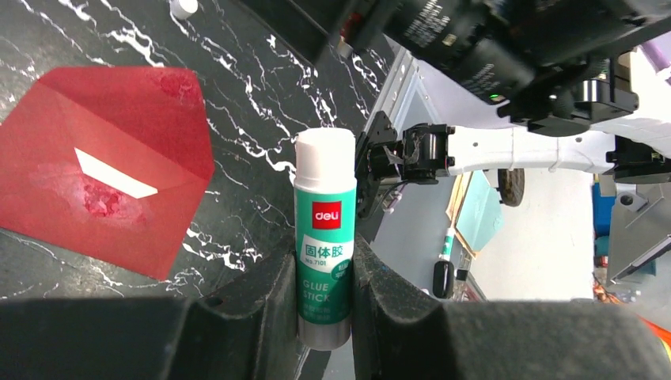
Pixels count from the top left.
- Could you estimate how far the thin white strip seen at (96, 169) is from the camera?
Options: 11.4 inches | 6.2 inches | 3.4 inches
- 11.4 inches
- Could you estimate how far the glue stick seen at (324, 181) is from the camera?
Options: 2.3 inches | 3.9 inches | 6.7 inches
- 3.9 inches
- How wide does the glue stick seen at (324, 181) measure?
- 0.7 inches
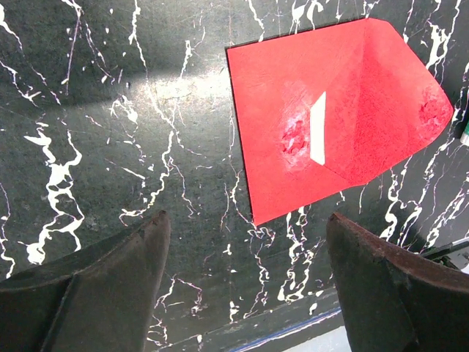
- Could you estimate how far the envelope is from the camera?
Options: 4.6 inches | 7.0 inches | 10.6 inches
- 10.6 inches
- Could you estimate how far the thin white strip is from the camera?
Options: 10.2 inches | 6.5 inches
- 10.2 inches
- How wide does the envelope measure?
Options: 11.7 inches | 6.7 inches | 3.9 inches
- 6.7 inches
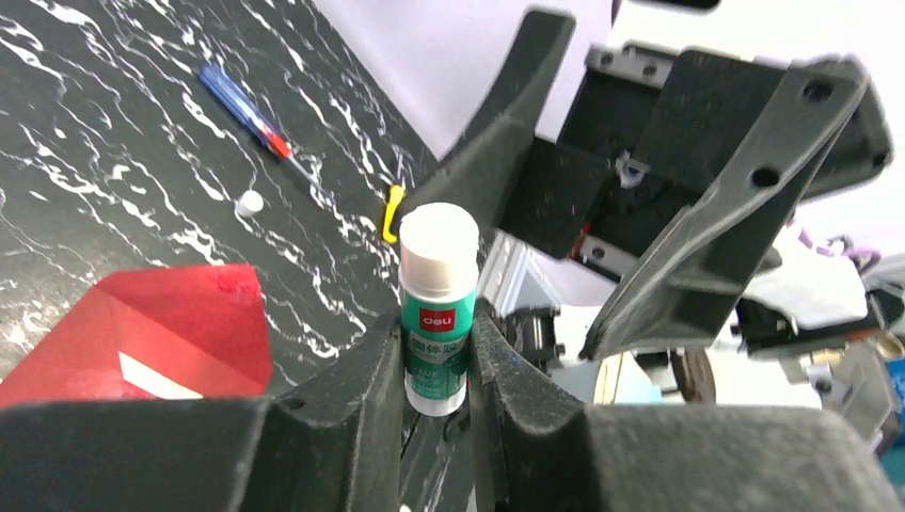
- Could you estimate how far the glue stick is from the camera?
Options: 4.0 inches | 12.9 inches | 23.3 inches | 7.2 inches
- 4.0 inches
